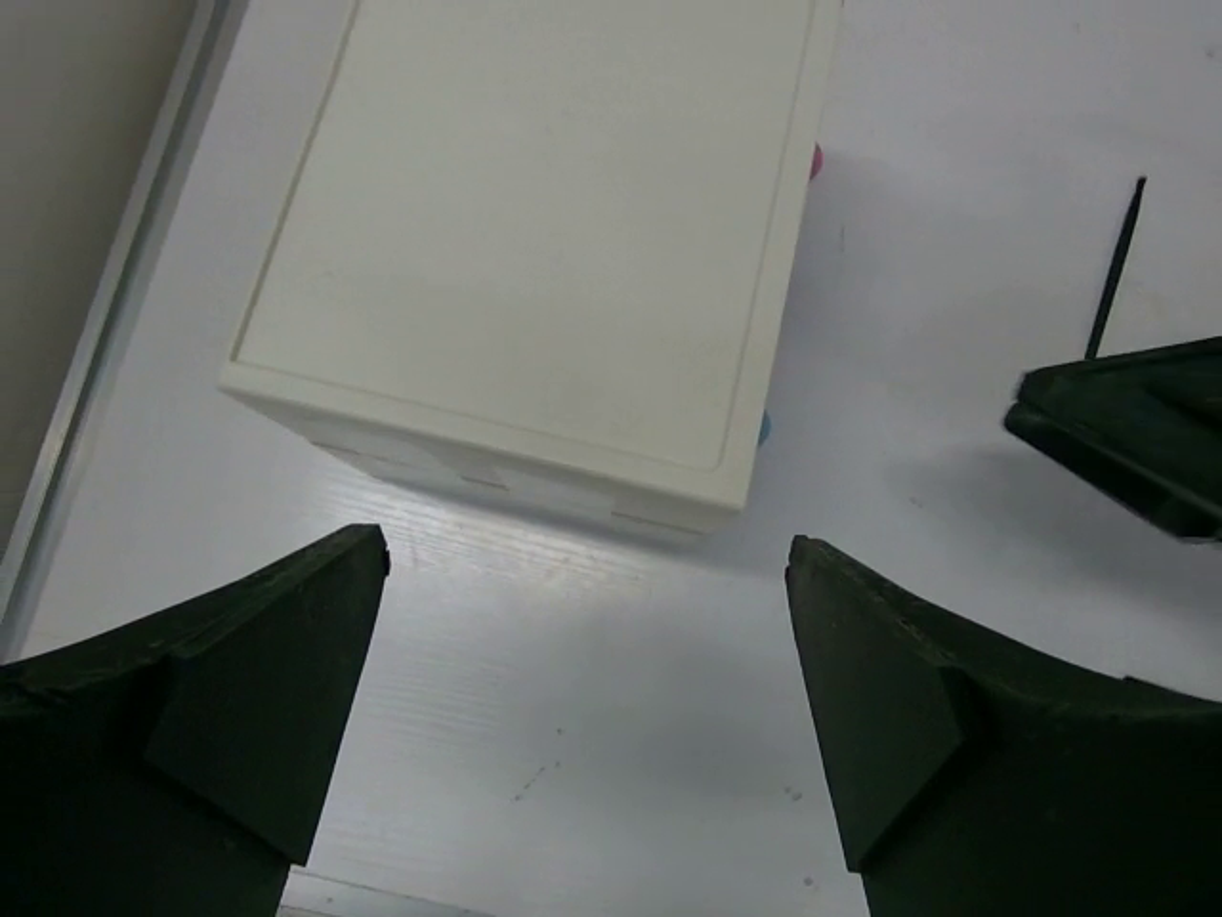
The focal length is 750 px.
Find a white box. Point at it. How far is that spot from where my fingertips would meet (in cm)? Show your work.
Where the fingertips would meet: pixel (580, 549), depth ≈ 14.9 cm
White box: pixel (520, 297), depth ≈ 23.9 cm
Ahead = object depth - fingertip depth = 23.9 - 14.9 = 9.0 cm
Right of the fingertips ≈ -2.3 cm
Down from the fingertips ≈ -7.0 cm
Distance = √(ahead² + right² + down²) = √(9.0² + (-2.3)² + (-7.0)²) = 11.6 cm
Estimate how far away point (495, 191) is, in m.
0.245
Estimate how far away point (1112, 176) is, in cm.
43.3
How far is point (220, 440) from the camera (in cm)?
39.1
